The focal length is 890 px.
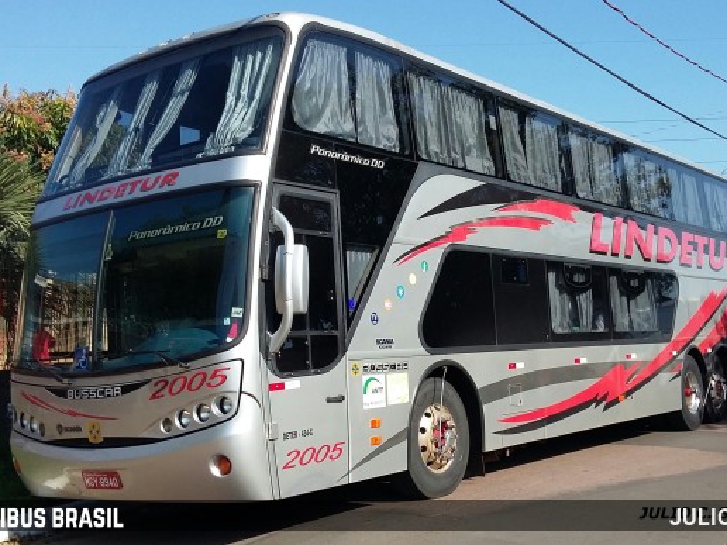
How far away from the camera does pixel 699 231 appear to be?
15730mm

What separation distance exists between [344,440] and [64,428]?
2.33 meters

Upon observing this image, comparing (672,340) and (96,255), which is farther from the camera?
(672,340)

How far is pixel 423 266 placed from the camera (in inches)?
351

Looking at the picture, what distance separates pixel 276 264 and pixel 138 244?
130 cm

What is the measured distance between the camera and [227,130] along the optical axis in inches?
294

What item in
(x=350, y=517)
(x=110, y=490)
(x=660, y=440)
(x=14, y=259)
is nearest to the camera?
(x=110, y=490)

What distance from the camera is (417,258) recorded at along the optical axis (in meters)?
8.86

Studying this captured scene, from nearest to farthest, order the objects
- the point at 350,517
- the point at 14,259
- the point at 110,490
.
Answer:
1. the point at 110,490
2. the point at 350,517
3. the point at 14,259

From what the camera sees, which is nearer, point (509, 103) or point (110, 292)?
point (110, 292)

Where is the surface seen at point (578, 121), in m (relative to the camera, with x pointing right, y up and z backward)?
(3.02, 2.12, -12.58)

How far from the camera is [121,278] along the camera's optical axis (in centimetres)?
732

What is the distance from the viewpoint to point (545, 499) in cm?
901

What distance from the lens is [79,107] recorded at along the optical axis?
882cm

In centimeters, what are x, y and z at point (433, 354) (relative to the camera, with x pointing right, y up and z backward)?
(70, -82, -892)

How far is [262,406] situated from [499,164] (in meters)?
4.99

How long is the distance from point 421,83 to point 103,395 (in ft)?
15.3

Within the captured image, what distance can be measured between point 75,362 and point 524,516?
4.23 meters

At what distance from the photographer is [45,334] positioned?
7.76 m

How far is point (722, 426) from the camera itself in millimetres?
15559

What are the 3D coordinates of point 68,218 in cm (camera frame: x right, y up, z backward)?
(-261, 47, -790)

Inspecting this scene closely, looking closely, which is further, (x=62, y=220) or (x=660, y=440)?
(x=660, y=440)

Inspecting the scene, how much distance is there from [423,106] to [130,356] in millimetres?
4178
